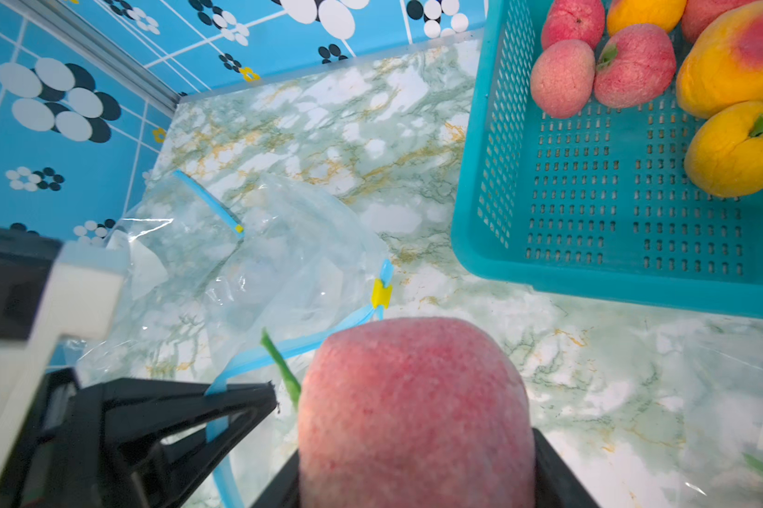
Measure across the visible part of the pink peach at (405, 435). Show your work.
Physical size ~ 5.4 cm
Endpoints: (298, 435), (533, 435)
Size in pixels = 533 - 298 = 235 px
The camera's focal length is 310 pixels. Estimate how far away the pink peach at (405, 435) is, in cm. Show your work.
Distance = focal length * physical size / size in pixels = 310 * 5.4 / 235 = 7.1 cm
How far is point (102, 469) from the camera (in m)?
0.132
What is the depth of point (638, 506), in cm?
23.4
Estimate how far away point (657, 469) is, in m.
0.237
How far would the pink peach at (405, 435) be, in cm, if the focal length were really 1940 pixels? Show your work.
Distance = focal length * physical size / size in pixels = 1940 * 5.4 / 235 = 44.6 cm
